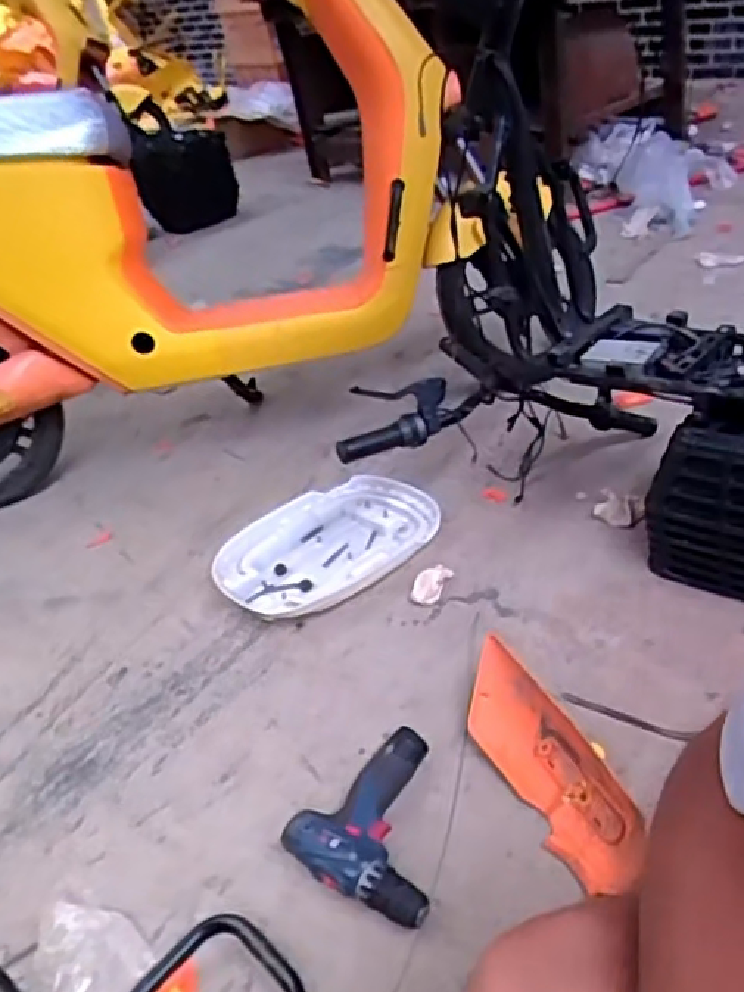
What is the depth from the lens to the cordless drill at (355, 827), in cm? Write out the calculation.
Edge pixels: (403, 726), (403, 928)
Physical size across the line of sight: about 22.3 cm
Size in the image = 928 - 726 = 202 px
Focal length: about 840 px
Depth = focal length * physical size / size in the image = 840 * 22.3 / 202 = 92.7 cm
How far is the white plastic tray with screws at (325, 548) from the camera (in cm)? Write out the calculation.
Edge pixels: (230, 600), (424, 491)
Physical size across the line of sight: about 37.0 cm
Size in the image = sqrt((424 - 230)^2 + (600 - 491)^2) = 223 px
Depth = focal length * physical size / size in the image = 840 * 37.0 / 223 = 139.4 cm
